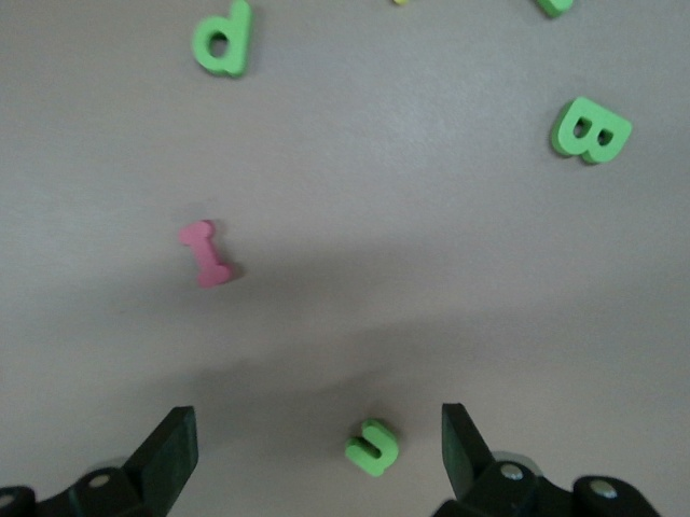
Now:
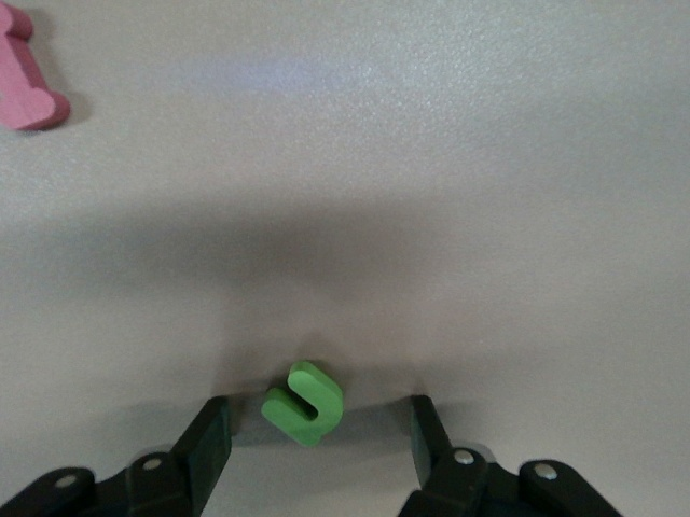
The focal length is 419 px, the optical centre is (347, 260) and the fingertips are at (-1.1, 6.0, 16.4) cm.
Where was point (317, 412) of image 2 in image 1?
[381, 452]
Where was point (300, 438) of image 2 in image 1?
[370, 471]
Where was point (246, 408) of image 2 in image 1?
[333, 452]
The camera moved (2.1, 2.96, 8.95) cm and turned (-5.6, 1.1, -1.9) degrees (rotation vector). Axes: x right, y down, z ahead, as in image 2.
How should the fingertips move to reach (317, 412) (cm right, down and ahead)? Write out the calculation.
In image 1: (381, 452)
Lens distortion: small
Without the rotation = (381, 452) rotated by (5.6, -1.1, 1.9) degrees = (366, 405)
Shift in x = 366 - 317 = 49 px
Pixels from centre = 366 - 347 = 19 px
Depth = (focal length · move right - pixels from centre · move ahead) / shift = (419 · 2.1 - 19 · 8.95) / 49 = (879.9 - 170.05) / 49 = 709.85 / 49 = 14.5 cm
Right of the camera = (x - centre x) · depth / focal length = (317 - 347) · 14.5 / 419 = -1.0 cm
Down from the camera = (y - centre y) · depth / focal length = (412 - 260) · 14.5 / 419 = 5.3 cm
Offset = (right, down, depth) - fingertips = (-1.0, 5.3, 14.5) - (-1.1, 6.0, 16.4) = (0.1, -0.7, -1.9) cm
Would closing now pinch that exact spot? yes
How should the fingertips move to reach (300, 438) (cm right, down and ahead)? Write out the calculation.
In image 1: (370, 471)
Lens distortion: small
Without the rotation = (370, 471) rotated by (5.6, -1.1, 1.9) degrees = (355, 422)
Shift in x = 355 - 300 = 55 px
Pixels from centre = 355 - 347 = 8 px
Depth = (focal length · move right - pixels from centre · move ahead) / shift = (419 · 2.1 - 8 · 8.95) / 55 = (879.9 - 71.6) / 55 = 808.3 / 55 = 14.7 cm
Right of the camera = (x - centre x) · depth / focal length = (300 - 347) · 14.7 / 419 = -1.6 cm
Down from the camera = (y - centre y) · depth / focal length = (438 - 260) · 14.7 / 419 = 6.2 cm
Offset = (right, down, depth) - fingertips = (-1.6, 6.2, 14.7) - (-1.1, 6.0, 16.4) = (-0.5, 0.2, -1.7) cm
Would closing now pinch that exact spot? yes
